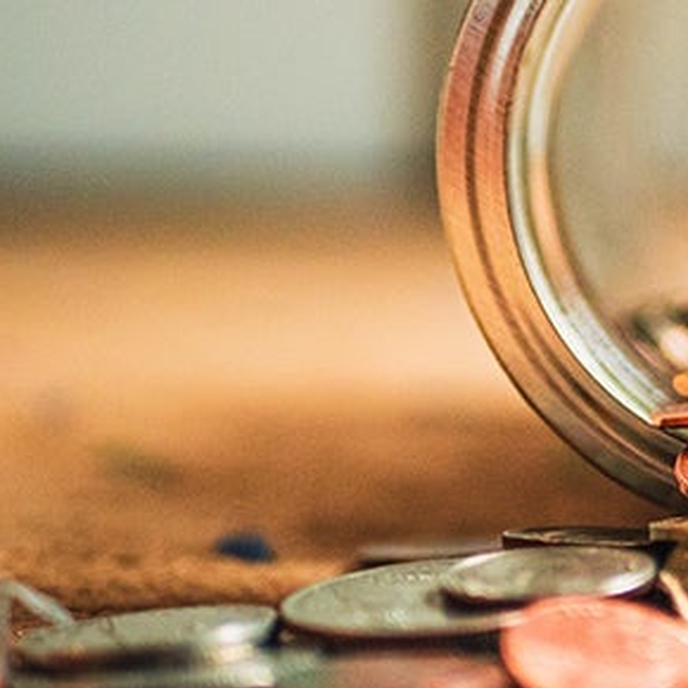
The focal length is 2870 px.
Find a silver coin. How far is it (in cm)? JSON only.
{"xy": [148, 636], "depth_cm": 24.1}
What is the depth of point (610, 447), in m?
0.293
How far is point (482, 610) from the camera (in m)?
0.252
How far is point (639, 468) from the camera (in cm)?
29.3
